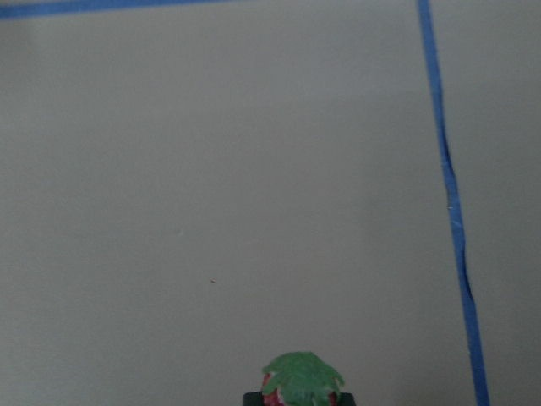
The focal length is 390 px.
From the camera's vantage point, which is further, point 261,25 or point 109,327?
point 261,25

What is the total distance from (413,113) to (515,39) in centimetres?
10.1

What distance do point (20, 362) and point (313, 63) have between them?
0.911ft

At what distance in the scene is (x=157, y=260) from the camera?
261mm

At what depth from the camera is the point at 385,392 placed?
0.272m

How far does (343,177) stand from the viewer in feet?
0.909

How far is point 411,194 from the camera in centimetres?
28.1

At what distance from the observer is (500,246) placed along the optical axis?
0.939 feet

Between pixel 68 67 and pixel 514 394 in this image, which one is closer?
pixel 68 67

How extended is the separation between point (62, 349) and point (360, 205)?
0.219 metres

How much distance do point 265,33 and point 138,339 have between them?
22.5 centimetres

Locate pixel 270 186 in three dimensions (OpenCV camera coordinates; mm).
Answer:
(0, -13, 271)

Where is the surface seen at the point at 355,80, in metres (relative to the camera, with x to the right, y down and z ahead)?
(0.061, -0.089, 0.281)

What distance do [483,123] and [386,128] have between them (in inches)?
2.92

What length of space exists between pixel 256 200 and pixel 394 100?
0.123 metres

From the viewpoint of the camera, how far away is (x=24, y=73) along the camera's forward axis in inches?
10.17

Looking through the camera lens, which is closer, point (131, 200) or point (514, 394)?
point (131, 200)

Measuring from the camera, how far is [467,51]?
0.956 feet

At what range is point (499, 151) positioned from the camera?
290 millimetres

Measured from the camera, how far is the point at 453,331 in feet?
0.917

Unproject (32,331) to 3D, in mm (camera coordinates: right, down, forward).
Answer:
(-153, 81, 251)
